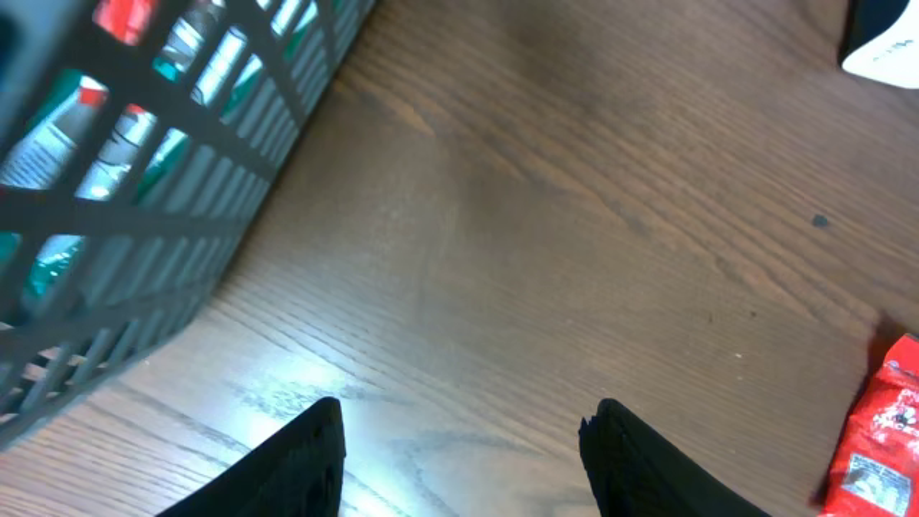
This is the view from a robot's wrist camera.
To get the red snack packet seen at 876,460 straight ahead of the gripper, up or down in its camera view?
Head down to aim at the red snack packet seen at 876,460.
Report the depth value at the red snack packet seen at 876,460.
Roughly 36.6 cm.
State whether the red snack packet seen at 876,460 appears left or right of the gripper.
From what I can see, right.
